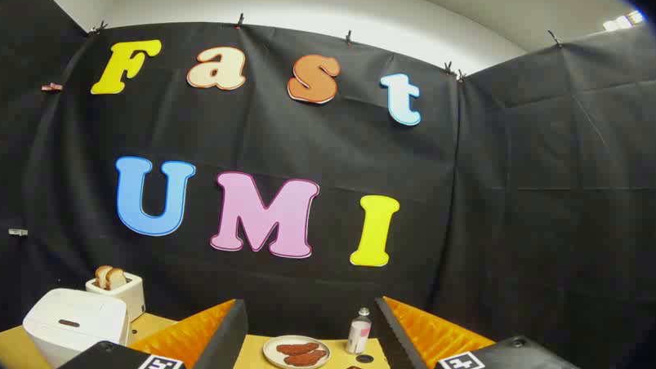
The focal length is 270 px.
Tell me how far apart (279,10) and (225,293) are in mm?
1564

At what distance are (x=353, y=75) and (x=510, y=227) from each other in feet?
3.14

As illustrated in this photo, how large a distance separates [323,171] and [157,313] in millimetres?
920

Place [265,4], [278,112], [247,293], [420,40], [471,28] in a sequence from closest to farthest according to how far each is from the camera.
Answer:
[247,293] < [278,112] < [265,4] < [420,40] < [471,28]

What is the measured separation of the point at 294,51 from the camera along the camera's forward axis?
1.01 metres

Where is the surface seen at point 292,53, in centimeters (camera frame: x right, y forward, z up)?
(-14.8, 100.3, 65.2)

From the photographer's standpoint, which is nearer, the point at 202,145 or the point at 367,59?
the point at 202,145

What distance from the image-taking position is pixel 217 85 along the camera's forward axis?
0.89 meters

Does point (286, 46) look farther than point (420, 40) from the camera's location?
No

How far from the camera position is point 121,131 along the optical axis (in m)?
0.75

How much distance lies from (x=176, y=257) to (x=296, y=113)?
756mm

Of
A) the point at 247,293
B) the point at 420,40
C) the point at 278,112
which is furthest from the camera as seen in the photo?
the point at 420,40

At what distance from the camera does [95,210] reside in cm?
68.9

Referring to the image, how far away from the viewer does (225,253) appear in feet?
2.72

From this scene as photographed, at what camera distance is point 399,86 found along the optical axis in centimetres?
111.8

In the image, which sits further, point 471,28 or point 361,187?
point 471,28

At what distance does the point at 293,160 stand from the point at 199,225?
1.405 ft

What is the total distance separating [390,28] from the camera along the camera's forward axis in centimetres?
138.3

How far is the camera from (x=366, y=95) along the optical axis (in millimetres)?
1059

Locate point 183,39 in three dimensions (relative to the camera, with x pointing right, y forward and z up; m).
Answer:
(-0.630, 0.853, 0.738)

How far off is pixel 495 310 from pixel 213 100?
53.81 inches

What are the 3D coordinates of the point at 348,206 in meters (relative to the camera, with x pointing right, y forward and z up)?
(0.075, 0.951, -0.090)

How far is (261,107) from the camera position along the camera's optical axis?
92.5 centimetres
